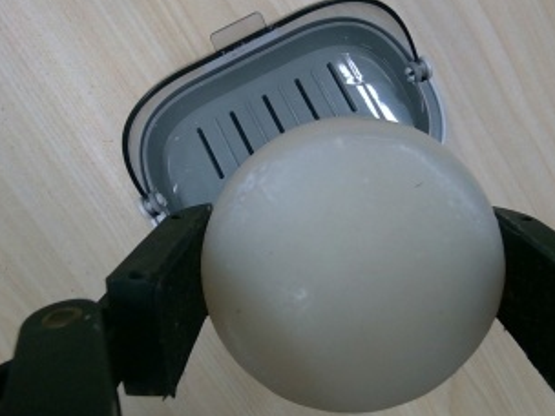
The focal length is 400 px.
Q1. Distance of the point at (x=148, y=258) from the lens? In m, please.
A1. About 0.07 metres

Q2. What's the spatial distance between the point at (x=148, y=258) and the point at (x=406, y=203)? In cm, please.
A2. About 5 centimetres

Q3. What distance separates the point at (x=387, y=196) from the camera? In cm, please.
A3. About 7 centimetres

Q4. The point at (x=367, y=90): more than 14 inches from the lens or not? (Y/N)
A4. N

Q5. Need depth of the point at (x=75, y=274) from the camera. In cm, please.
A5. About 22 centimetres

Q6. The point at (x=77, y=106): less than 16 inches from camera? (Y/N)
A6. Y

